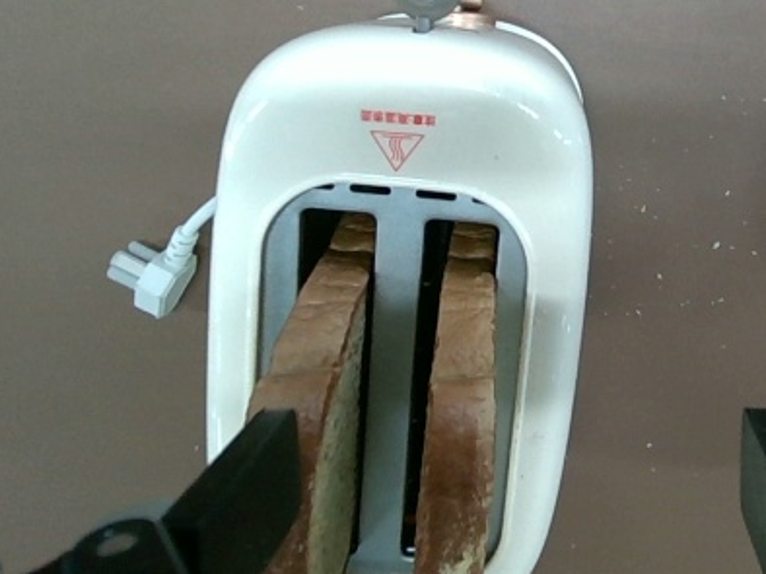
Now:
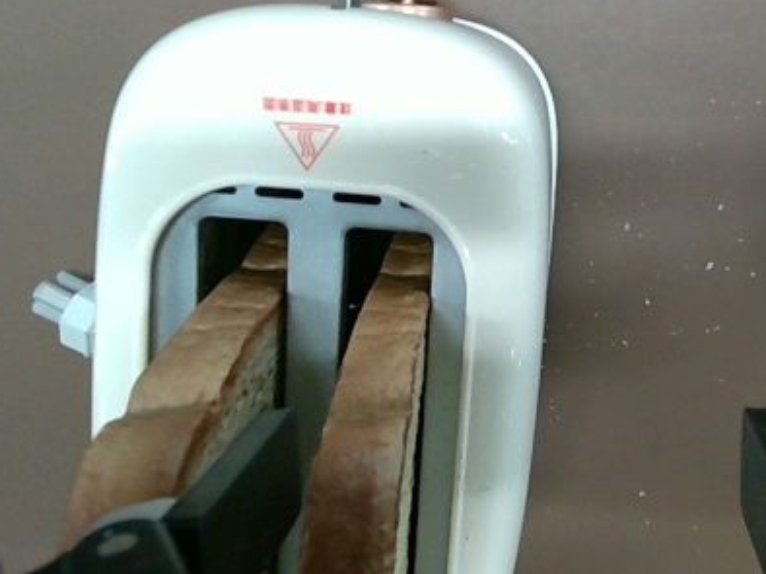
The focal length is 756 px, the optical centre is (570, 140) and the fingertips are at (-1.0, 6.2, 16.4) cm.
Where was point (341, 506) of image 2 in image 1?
[453, 446]
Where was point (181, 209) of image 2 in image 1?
[288, 202]
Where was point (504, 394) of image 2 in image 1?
[555, 359]
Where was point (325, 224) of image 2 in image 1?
[409, 216]
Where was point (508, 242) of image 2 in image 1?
[563, 233]
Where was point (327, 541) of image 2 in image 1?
[443, 473]
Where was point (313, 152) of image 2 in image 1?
[402, 156]
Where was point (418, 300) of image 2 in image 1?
[487, 281]
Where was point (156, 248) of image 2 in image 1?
[266, 233]
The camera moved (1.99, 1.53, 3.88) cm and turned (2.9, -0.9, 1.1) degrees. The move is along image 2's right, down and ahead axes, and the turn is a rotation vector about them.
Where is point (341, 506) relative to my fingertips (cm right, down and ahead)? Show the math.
Same point in image 1: (453, 446)
Lens distortion: small
With the camera's turn undone = (453, 446) rotated by (-2.9, 0.9, -1.1) degrees = (469, 493)
Parallax in x = 469 - 341 = 128 px
Pixels from centre = 469 - 570 = -101 px
Depth = (focal length × move right - pixels from centre × move ahead) / parallax = (756 × 1.99 - (-101) × 3.88) / 128 = (1504.44 - (-391.88)) / 128 = 1896.32 / 128 = 14.8 cm
Right of the camera = (x - centre x) × depth / focal length = (341 - 570) × 14.8 / 756 = -4.5 cm
Down from the camera = (y - centre y) × depth / focal length = (506 - 140) × 14.8 / 756 = 7.2 cm
Offset = (right, down, depth) - fingertips = (-4.5, 7.2, 14.8) - (-1.0, 6.2, 16.4) = (-3.5, 1.0, -1.6) cm
Between the fingers? maybe
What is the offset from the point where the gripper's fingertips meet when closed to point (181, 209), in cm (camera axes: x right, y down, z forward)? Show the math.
Same point in image 1: (288, 202)
Lens distortion: small
With the camera's turn undone = (288, 202) rotated by (-2.9, 0.9, -1.1) degrees = (302, 246)
Parallax in x = 302 - 181 = 121 px
Pixels from centre = 302 - 570 = -268 px
Depth = (focal length × move right - pixels from centre × move ahead) / parallax = (756 × 1.99 - (-268) × 3.88) / 121 = (1504.44 - (-1039.84)) / 121 = 2544.28 / 121 = 21.0 cm
Right of the camera = (x - centre x) × depth / focal length = (181 - 570) × 21.0 / 756 = -10.8 cm
Down from the camera = (y - centre y) × depth / focal length = (209 - 140) × 21.0 / 756 = 1.9 cm
Offset = (right, down, depth) - fingertips = (-10.8, 1.9, 21.0) - (-1.0, 6.2, 16.4) = (-9.8, -4.3, 4.6) cm
Between the fingers? no
